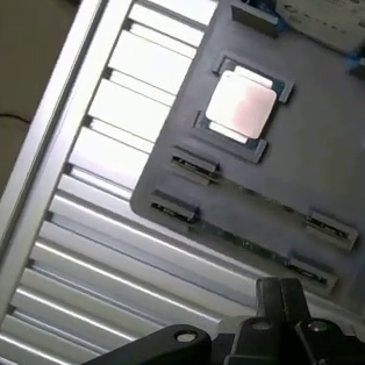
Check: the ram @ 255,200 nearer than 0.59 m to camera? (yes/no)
Yes
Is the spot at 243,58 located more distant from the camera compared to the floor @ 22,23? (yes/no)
No
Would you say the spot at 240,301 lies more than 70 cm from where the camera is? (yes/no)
No
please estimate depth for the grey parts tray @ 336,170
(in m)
Around 0.326 m.
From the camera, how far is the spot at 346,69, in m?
I'd say 0.319 m.
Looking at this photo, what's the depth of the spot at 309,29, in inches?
The spot at 309,29 sits about 11.8 in away.
